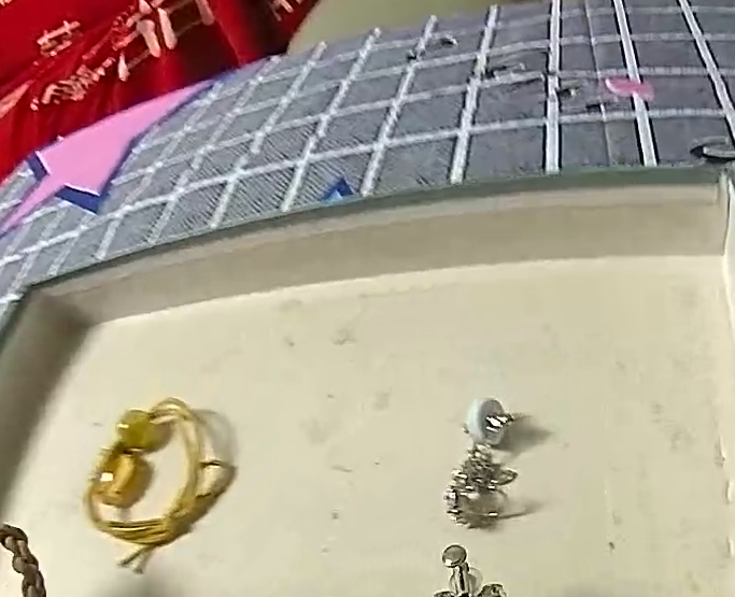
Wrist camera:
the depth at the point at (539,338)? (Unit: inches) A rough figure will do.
8 inches
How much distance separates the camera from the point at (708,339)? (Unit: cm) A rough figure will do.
18 centimetres
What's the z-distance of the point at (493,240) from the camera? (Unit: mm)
218 millimetres
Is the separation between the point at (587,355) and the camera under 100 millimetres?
Nope
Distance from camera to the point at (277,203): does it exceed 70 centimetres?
Nope
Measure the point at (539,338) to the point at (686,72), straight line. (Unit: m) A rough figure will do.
0.19 metres
